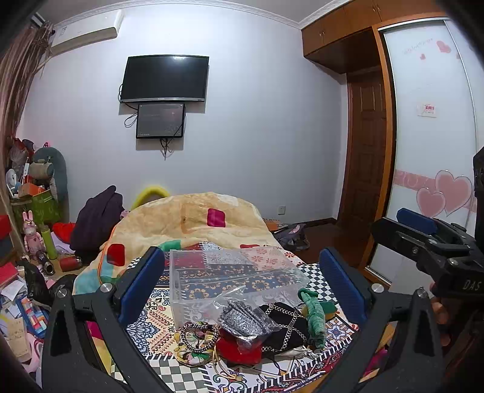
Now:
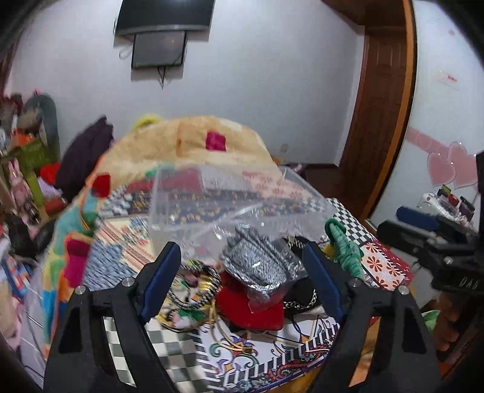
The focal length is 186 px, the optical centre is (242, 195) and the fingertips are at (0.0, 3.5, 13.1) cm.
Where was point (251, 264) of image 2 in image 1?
[238, 323]
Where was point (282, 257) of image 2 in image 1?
[259, 319]
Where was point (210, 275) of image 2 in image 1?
[213, 331]
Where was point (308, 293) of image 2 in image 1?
[280, 341]
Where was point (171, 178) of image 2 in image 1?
[180, 257]
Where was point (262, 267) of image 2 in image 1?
[245, 326]
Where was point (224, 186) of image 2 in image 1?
[224, 261]
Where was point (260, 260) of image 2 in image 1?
[244, 321]
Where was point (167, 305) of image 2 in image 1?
[184, 349]
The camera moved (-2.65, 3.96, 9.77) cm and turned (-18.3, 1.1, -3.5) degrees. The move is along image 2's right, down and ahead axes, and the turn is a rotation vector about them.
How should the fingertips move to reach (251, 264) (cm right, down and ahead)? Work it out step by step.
Match in image 1: (238, 323)
Lens distortion: too large to triangulate
Depth: about 15.7 cm
Right of the camera: about 0.8 cm
Down from the camera: about 6.1 cm
From the fingertips = (right, down, depth) - fingertips = (0.8, 6.1, 15.7) - (0.0, 3.5, 13.1) = (0.8, 2.6, 2.6) cm
Between the fingers? no
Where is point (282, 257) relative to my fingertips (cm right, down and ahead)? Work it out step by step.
Match in image 1: (259, 319)
Lens distortion: large, but it mostly cancels out here
Without the rotation = (259, 319) rotated by (18.3, -1.1, 3.5) degrees = (248, 247)
Shift in x = 248 - 282 = -34 px
Pixels from centre = 248 - 242 = 6 px
Depth = (focal length * move right - pixels from centre * move ahead) / shift = (186 * (-2.65) - 6 * 9.77) / (-34) = (-492.9 - 58.62) / (-34) = -551.52 / (-34) = 16.2 cm
Right of the camera: about 3.6 cm
Down from the camera: about 5.7 cm
From the fingertips = (right, down, depth) - fingertips = (3.6, 5.7, 16.2) - (0.0, 3.5, 13.1) = (3.6, 2.2, 3.1) cm
Between the fingers? no
